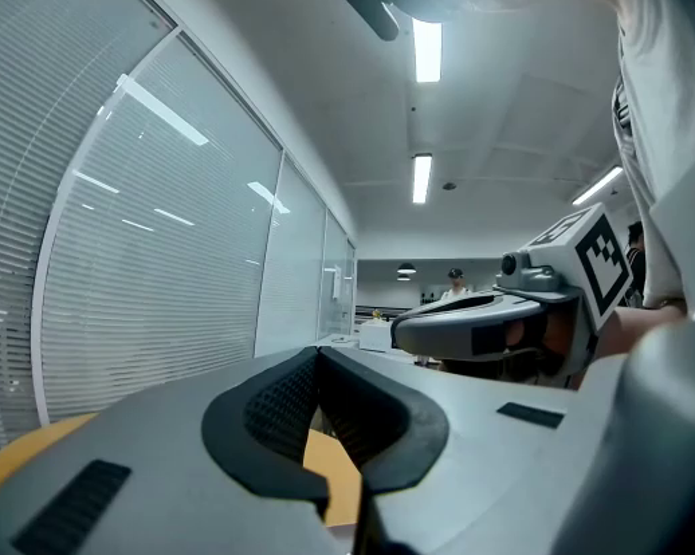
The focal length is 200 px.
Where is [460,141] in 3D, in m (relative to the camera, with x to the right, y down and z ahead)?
(1.830, -2.020, 2.566)

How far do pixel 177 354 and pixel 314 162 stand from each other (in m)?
2.261

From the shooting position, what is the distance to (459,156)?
2862mm

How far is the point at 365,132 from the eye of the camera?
242.8 centimetres

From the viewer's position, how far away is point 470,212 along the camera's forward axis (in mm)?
4324

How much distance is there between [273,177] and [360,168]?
7.227 feet

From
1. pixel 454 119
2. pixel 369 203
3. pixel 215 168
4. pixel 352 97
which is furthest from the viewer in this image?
pixel 369 203

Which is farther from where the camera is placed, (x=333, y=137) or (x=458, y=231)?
(x=458, y=231)

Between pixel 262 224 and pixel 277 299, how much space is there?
22.79 inches

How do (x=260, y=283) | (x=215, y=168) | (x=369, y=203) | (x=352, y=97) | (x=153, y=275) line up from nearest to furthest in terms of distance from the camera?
(x=153, y=275) < (x=215, y=168) < (x=260, y=283) < (x=352, y=97) < (x=369, y=203)

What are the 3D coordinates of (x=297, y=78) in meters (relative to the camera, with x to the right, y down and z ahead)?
(-0.485, -2.214, 1.572)

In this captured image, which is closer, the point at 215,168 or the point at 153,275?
the point at 153,275

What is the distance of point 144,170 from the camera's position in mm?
473

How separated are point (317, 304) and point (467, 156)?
3356 mm

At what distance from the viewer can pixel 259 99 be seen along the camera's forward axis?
107.6 centimetres

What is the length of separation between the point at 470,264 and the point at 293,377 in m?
5.194

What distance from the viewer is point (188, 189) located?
0.692m

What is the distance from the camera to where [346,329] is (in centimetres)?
345.5

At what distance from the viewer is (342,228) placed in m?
3.163

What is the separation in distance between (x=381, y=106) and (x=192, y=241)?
8.686 ft

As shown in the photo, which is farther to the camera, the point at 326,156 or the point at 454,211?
the point at 454,211

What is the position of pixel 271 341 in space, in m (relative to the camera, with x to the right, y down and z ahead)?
(-0.548, 0.485, 1.418)

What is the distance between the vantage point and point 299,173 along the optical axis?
68.90 inches
